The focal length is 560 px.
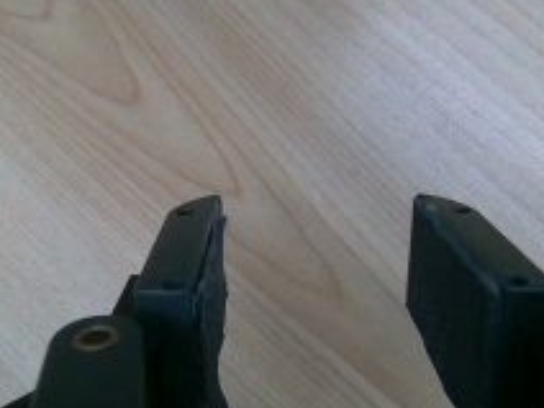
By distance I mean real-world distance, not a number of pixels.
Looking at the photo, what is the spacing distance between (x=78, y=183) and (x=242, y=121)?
5.0 centimetres

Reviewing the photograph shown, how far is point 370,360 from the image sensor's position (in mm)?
156

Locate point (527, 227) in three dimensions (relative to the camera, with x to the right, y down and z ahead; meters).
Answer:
(0.074, 0.007, 0.161)

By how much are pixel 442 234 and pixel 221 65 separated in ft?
0.319

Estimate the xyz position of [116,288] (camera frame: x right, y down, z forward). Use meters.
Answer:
(-0.043, 0.024, 0.157)

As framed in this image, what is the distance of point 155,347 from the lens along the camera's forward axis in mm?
72

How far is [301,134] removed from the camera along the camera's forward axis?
0.532 ft

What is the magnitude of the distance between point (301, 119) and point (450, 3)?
0.189ft

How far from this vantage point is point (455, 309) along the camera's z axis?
84 mm

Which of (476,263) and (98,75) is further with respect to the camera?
(98,75)

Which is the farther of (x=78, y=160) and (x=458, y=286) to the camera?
(x=78, y=160)

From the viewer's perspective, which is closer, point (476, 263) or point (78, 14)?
point (476, 263)

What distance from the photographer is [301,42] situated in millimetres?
165

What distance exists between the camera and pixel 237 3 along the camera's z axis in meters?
0.166

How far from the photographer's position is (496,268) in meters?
0.075

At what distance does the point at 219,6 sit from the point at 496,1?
83mm

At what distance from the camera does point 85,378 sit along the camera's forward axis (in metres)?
0.062

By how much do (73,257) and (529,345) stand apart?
0.123m

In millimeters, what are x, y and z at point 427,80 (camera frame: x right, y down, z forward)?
(46, -36, 164)

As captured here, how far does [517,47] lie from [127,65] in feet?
0.380

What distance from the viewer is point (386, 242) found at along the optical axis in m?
0.159
